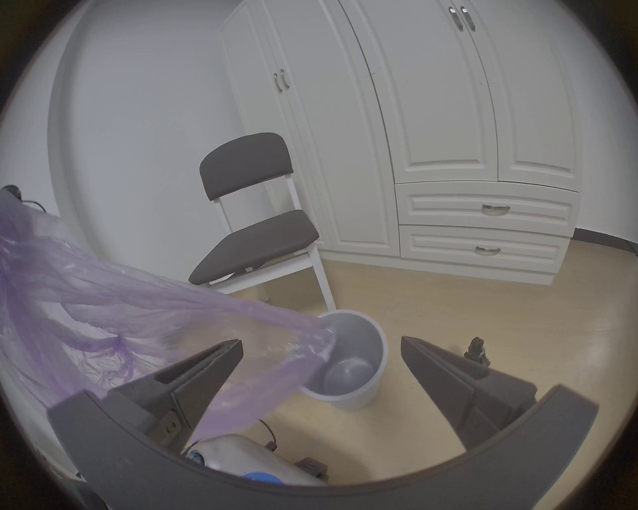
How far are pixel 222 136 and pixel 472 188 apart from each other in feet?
4.752

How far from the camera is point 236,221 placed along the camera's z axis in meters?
1.145

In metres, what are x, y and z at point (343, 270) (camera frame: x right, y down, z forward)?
(0.142, 0.088, 1.001)

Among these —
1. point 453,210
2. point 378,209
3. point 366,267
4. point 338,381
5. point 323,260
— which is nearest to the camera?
point 338,381

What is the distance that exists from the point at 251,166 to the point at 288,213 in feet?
0.813

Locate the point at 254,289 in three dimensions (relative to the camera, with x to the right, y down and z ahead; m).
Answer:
(-0.425, 0.223, 1.077)

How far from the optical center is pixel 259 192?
1268 mm

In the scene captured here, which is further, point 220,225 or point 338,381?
point 220,225

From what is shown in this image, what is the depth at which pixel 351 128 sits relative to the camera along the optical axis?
23.58 inches

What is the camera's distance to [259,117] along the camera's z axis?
77.5cm

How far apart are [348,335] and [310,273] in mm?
627

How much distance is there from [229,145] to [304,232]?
1.708ft

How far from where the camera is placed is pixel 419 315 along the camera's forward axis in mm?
598

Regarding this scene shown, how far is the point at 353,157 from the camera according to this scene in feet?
2.199

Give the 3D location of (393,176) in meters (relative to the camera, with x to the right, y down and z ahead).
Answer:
(0.302, -0.318, 0.626)

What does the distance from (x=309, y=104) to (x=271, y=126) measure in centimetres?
26.6

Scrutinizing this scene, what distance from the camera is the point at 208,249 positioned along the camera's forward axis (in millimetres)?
1004

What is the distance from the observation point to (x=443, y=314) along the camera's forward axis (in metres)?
0.561

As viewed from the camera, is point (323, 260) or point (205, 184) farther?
point (323, 260)

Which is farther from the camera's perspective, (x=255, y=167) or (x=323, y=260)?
(x=323, y=260)

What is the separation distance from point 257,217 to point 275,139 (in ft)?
2.500

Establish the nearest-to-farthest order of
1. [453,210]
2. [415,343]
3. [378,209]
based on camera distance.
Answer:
[415,343] < [453,210] < [378,209]

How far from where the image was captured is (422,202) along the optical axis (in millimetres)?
616
